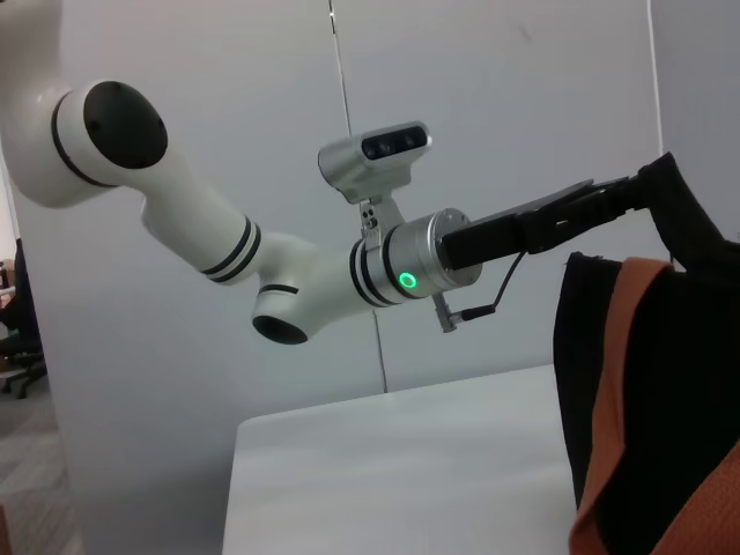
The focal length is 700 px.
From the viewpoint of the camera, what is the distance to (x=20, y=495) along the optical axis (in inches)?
90.57

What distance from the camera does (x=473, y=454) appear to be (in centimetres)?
66.1

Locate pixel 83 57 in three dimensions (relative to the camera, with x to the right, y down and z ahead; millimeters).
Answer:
(-327, -247, 786)

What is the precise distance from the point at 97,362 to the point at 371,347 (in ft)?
1.071

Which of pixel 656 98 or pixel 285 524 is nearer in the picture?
pixel 285 524

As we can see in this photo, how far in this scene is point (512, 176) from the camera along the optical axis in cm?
89.0

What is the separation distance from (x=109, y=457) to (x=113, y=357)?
0.396ft

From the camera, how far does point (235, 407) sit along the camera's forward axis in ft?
2.831

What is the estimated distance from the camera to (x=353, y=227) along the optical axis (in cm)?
86.2

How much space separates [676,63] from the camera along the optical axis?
34.42 inches

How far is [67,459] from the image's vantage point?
0.836 metres

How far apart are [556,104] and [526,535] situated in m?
0.570

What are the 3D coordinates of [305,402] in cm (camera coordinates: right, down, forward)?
(-9.1, 15.6, 87.9)

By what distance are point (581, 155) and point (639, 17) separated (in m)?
0.182

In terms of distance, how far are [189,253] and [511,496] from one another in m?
0.319

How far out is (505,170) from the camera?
88.7 cm

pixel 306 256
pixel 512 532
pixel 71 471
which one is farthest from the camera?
pixel 71 471

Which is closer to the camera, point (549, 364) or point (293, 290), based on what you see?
point (293, 290)

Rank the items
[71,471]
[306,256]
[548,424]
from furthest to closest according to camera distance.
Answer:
[71,471] > [548,424] > [306,256]

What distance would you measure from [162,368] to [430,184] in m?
0.395

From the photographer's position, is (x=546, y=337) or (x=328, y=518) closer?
(x=328, y=518)

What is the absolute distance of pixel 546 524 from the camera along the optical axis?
51.4 centimetres

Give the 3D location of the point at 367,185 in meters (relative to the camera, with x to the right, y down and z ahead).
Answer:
(-0.008, -0.069, 0.514)
